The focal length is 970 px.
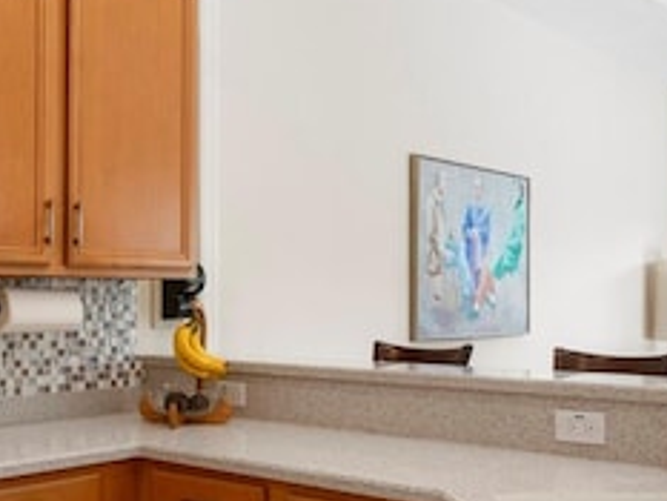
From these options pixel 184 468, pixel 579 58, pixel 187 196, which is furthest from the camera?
pixel 579 58

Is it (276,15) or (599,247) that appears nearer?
(276,15)

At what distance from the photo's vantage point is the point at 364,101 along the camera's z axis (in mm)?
4344

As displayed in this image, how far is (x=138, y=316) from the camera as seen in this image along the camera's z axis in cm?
325

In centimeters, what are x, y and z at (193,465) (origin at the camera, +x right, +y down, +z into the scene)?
(-36, 55, 243)

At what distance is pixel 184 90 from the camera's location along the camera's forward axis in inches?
120

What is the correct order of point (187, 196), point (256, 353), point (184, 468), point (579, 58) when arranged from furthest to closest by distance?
point (579, 58) > point (256, 353) > point (187, 196) > point (184, 468)

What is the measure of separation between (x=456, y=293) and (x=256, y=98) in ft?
5.42

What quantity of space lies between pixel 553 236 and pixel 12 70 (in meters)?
4.05

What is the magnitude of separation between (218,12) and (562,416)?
1.92m

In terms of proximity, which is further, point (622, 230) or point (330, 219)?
point (622, 230)

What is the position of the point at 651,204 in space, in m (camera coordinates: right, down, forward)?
(2.11, -0.30, 7.17)

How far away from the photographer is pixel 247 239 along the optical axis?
12.0 feet

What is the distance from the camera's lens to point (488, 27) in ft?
17.4

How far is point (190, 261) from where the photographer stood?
3.04m

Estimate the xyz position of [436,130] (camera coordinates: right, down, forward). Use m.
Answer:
(0.46, -0.57, 4.84)

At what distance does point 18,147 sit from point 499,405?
4.73 ft

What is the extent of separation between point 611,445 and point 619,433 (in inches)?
1.4

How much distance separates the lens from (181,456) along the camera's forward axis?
7.97 ft

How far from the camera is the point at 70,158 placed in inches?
106

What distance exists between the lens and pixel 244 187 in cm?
367

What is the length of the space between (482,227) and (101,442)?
9.84ft
